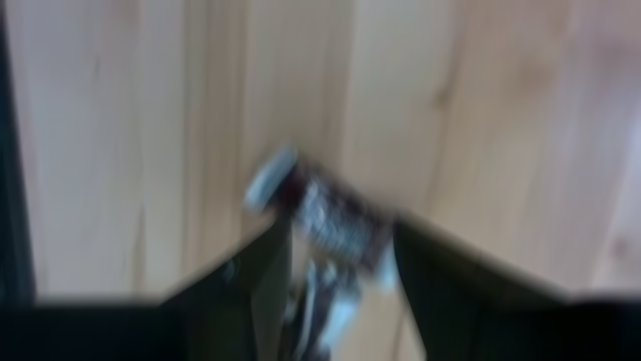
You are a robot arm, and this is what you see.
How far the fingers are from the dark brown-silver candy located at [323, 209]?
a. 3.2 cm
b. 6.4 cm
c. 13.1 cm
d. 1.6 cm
a
